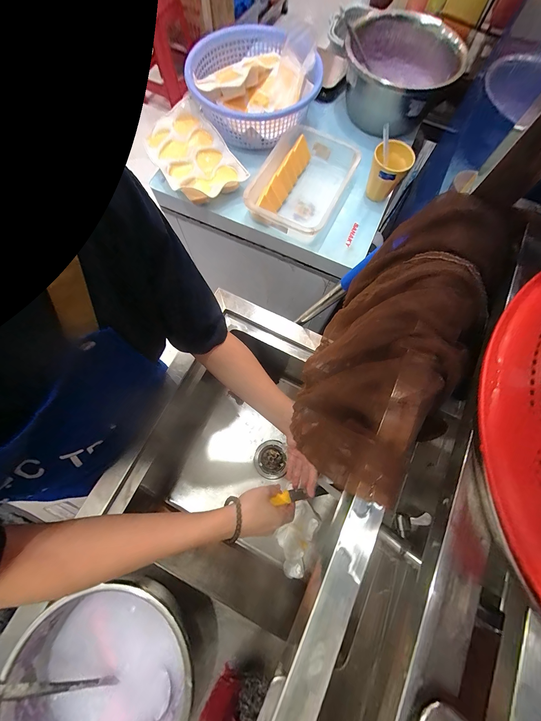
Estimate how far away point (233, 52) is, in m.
0.551
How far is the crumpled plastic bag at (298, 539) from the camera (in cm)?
68.3
